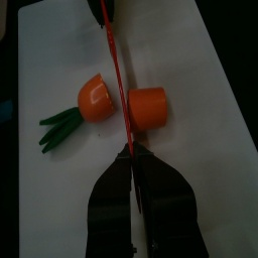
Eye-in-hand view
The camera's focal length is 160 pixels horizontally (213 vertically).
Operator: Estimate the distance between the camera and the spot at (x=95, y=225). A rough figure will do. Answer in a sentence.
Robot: Looking through the camera, the spot at (x=95, y=225) is about 0.07 m away.
